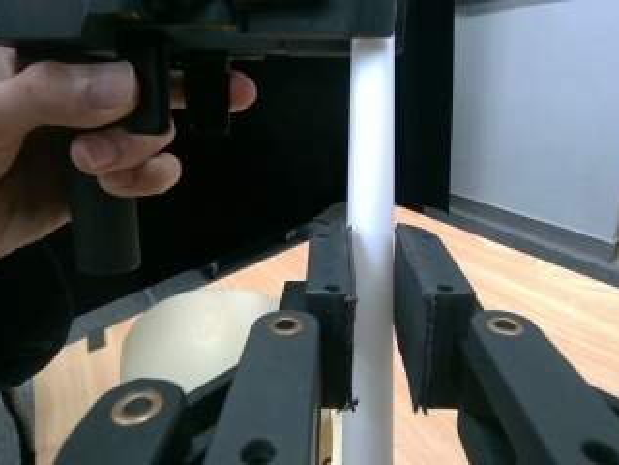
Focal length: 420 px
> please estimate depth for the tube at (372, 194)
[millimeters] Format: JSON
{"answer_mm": 93}
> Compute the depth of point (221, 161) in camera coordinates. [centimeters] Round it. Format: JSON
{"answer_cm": 143}
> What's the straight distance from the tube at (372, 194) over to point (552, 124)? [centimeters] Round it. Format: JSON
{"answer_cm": 164}
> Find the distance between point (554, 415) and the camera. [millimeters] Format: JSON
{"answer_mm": 49}
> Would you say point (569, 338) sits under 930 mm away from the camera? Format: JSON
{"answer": true}
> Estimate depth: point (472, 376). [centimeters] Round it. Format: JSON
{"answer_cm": 7}
